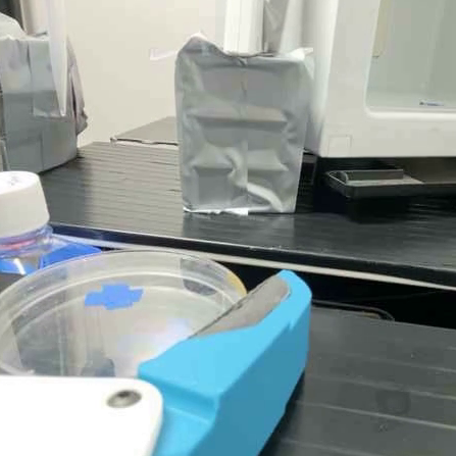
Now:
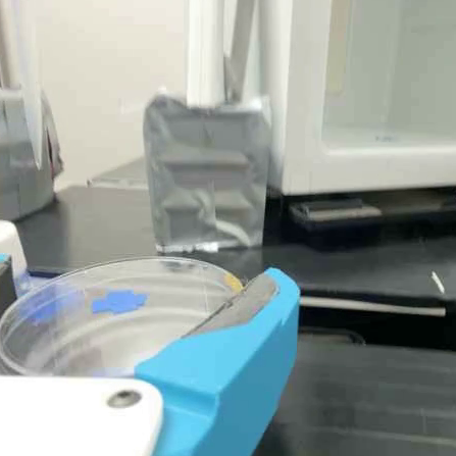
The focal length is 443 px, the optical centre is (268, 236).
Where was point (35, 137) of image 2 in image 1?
[60, 86]
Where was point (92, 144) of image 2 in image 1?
[115, 103]
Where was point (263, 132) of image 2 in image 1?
[304, 86]
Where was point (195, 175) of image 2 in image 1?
[228, 133]
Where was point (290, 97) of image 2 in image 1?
[335, 49]
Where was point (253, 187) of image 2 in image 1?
[289, 147]
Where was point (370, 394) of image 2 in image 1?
[425, 379]
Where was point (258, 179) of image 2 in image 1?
[295, 139]
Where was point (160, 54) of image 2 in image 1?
[188, 10]
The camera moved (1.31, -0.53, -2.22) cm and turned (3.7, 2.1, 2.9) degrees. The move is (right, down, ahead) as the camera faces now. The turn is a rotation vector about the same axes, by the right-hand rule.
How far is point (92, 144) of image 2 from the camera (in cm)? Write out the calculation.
Same point in image 1: (115, 103)
Lens distortion: small
Without the rotation = (115, 103) rotated by (-3.7, -2.1, -2.9) degrees = (93, 140)
Shift in y = 140 - 144 = -4 px, too small to triangulate
Depth: about 119.6 cm
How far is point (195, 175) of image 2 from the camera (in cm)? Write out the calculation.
Same point in image 1: (228, 133)
Lens distortion: small
Without the rotation = (228, 133) rotated by (-3.7, -2.1, -2.9) degrees = (208, 165)
Shift in x = 208 - 195 = 13 px
Pixels from centre = 208 - 268 = -60 px
Depth = (focal length * move right - pixels from centre * move ahead) / shift = (443 * 1.31 - (-60) * (-2.22)) / 13 = (580.33 - 133.2) / 13 = 447.13 / 13 = 34.4 cm
